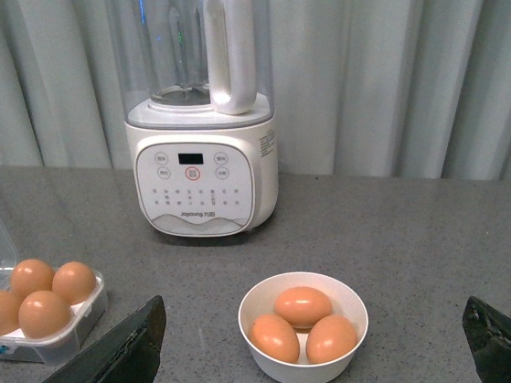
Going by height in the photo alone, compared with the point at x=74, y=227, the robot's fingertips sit lower.
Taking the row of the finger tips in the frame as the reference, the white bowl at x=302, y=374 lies below it.
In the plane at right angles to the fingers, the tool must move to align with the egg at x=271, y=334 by 1 cm left and 17 cm down.
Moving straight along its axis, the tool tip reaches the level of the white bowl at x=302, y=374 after 12 cm.
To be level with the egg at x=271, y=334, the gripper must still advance 15 cm.
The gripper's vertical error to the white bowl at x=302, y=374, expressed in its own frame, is 19 cm down.
